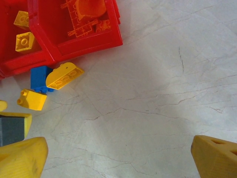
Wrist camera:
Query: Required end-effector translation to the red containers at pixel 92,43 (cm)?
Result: Looks like 4.1 cm left, 3.5 cm up and 17.3 cm forward.
